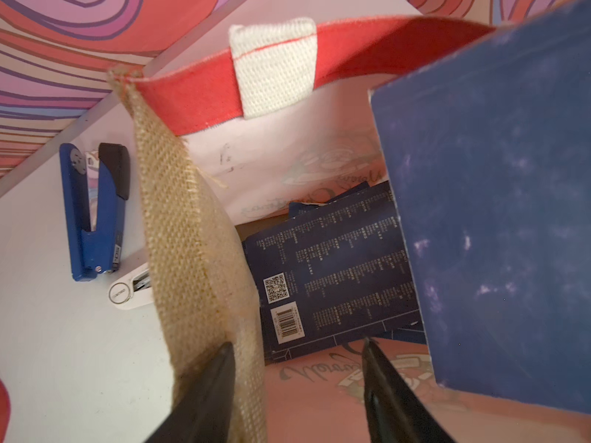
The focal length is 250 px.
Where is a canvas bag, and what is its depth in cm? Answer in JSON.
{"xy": [242, 148], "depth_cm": 15.2}
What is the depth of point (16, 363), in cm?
26.4
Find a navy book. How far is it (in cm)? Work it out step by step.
Position in the image: (513, 130)
Endpoints: (510, 29), (510, 398)
Apparent size = 398 - 29 = 369 px
Actual size: about 12.9 cm
Distance = focal length * actual size / apparent size = 250 * 12.9 / 369 = 8.7 cm
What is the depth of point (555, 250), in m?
0.087
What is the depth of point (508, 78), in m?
0.085
